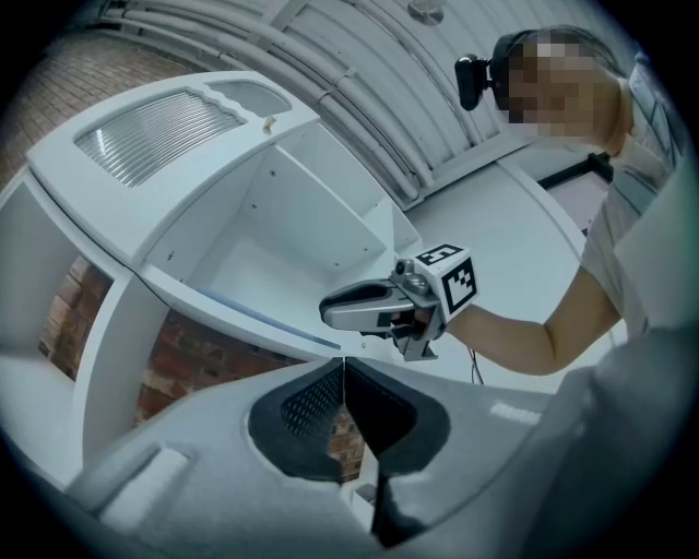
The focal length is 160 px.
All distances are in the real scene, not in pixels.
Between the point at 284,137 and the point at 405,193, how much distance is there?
119.3 cm

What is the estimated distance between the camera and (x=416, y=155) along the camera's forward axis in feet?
3.18

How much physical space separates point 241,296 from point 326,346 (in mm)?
282

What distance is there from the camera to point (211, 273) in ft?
1.10

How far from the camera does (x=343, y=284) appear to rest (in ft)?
1.79

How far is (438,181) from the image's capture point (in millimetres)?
1236

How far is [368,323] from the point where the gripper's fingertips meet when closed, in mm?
70

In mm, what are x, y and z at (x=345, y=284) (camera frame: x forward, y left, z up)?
(535, 2, -26)

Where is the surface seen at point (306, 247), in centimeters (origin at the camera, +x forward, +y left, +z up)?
(52.1, 12.9, 9.5)

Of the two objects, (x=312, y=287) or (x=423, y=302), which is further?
(x=312, y=287)

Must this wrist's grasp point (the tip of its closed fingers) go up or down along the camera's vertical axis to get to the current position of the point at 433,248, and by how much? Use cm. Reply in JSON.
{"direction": "up", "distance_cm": 9.4}

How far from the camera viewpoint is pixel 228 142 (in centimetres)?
17.7

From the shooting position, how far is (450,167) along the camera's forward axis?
3.856 feet

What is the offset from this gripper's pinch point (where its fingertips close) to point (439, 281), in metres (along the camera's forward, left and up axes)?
(0.052, -0.091, 0.049)

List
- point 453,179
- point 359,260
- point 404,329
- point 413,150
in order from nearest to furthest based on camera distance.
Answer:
point 404,329
point 359,260
point 413,150
point 453,179

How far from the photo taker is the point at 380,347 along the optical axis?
33.6cm

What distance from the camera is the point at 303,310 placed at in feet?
1.60

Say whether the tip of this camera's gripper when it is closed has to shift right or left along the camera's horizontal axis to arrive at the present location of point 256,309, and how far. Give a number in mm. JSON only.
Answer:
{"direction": "left", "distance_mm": 240}

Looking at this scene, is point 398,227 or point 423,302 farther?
point 398,227

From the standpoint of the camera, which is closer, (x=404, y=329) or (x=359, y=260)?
(x=404, y=329)

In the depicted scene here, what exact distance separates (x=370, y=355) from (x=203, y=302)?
31.7 centimetres

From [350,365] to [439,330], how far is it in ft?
0.44

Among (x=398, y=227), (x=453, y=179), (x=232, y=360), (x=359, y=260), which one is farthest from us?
(x=453, y=179)

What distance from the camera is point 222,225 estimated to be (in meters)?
0.34

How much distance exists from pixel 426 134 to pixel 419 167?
1.585 feet

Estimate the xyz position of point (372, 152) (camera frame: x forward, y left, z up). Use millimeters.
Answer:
(999, -189, 880)

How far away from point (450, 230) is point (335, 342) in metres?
1.17
